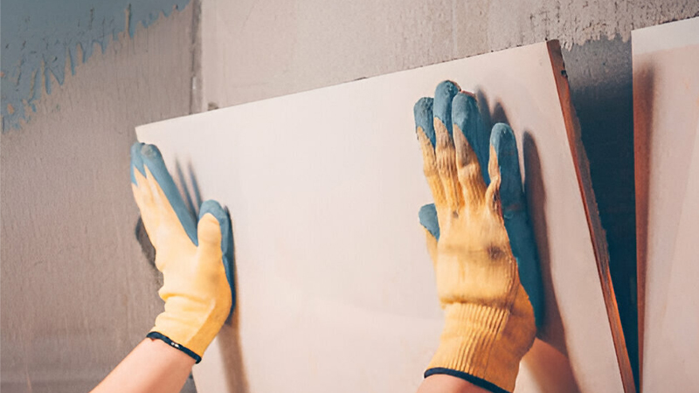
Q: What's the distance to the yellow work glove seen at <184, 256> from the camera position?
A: 74.1cm
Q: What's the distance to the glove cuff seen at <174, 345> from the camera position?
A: 72.3cm
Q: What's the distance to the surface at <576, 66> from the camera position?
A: 58.0cm
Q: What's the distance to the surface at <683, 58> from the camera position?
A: 50.1cm
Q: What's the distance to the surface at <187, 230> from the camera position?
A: 74.2cm
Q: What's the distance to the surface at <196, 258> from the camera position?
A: 72.8cm
